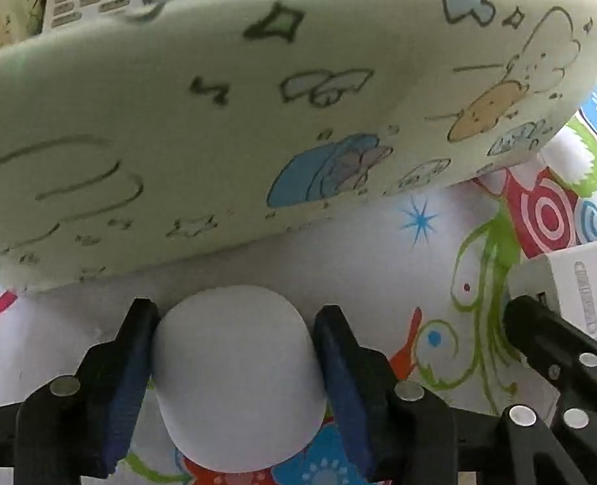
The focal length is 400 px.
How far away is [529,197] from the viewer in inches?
6.68

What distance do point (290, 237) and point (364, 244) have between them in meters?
0.028

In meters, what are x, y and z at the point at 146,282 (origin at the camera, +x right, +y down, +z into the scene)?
(-0.050, 0.014, 0.127)

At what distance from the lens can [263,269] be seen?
13.6 centimetres

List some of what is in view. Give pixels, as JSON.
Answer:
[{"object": "white rounded case", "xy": [238, 377]}, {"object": "charger", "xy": [575, 283]}, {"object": "cartoon-print fabric box", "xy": [229, 117]}]

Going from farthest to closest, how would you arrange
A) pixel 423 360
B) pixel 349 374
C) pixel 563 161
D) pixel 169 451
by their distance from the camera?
pixel 563 161, pixel 423 360, pixel 169 451, pixel 349 374

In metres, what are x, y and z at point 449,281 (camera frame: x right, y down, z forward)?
(0.059, 0.016, 0.149)

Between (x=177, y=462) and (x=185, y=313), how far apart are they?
5.1 centimetres

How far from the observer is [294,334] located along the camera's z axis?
0.116 m

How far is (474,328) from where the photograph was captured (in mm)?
145

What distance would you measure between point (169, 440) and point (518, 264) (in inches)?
5.99

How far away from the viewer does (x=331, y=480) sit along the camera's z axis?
11.9 centimetres

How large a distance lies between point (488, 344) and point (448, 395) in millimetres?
27

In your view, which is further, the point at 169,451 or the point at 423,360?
the point at 423,360

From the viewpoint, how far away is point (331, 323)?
0.111 m

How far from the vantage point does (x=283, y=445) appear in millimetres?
102

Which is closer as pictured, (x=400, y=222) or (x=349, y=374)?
(x=349, y=374)

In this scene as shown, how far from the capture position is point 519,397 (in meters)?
0.139
